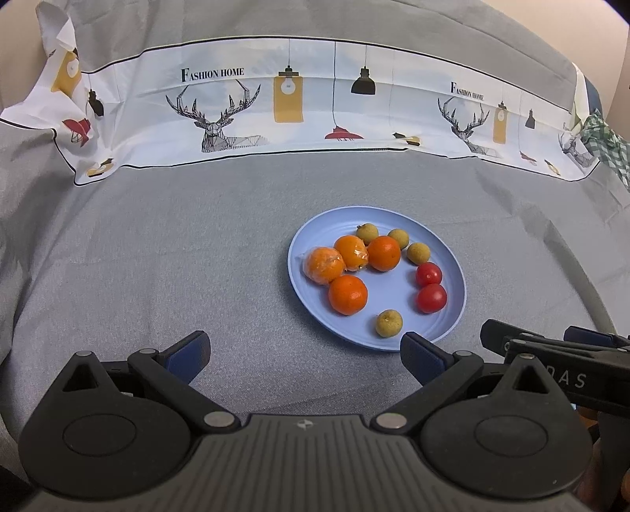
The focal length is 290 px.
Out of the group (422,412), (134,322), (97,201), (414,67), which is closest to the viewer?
(422,412)

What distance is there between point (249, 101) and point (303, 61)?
0.455 ft

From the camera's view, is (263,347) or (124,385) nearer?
(124,385)

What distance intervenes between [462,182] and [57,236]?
0.69m

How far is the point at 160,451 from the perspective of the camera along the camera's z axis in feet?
0.15

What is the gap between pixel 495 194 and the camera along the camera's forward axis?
1.541 ft

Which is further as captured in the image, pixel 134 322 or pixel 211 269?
pixel 211 269

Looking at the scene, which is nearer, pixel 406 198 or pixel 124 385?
pixel 124 385

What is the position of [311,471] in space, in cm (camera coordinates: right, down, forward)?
(0.1, 3.9, 4.5)

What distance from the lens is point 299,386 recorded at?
0.23 metres

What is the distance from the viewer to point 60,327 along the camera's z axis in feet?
0.75

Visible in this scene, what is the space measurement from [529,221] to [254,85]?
0.60 meters

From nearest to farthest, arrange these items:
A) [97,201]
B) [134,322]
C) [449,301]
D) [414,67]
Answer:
[134,322] < [449,301] < [97,201] < [414,67]

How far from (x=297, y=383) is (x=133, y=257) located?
0.775 feet

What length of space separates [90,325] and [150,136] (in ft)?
1.36

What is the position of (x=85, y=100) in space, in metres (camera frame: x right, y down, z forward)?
(-0.411, -0.302, 0.359)

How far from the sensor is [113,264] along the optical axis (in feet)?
0.96

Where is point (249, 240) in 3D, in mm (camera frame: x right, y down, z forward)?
(-70, -29, 346)

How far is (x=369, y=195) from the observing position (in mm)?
426

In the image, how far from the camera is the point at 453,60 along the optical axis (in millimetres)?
526

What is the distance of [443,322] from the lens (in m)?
0.27

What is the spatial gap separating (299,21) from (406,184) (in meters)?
0.40

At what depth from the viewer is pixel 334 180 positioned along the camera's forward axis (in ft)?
1.45
